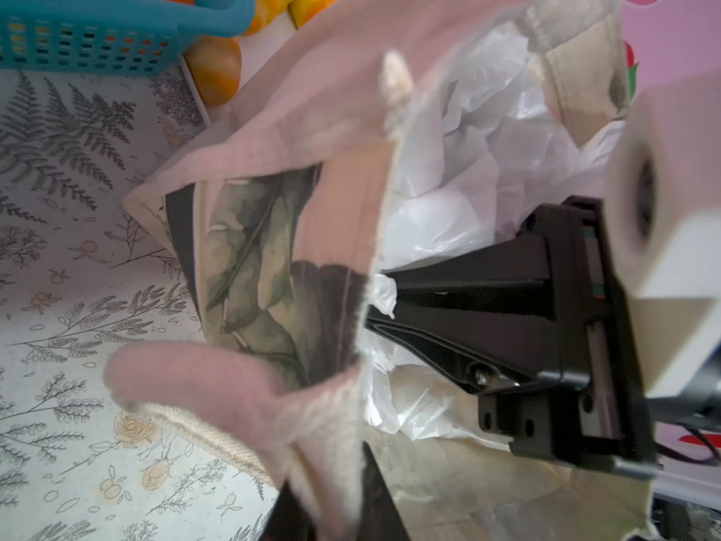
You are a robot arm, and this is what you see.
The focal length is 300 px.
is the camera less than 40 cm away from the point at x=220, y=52 yep
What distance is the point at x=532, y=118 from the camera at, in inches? Around 6.4 in.
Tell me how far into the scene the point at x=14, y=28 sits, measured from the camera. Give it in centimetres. That's 14.9 cm.
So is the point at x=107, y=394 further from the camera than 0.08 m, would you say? yep
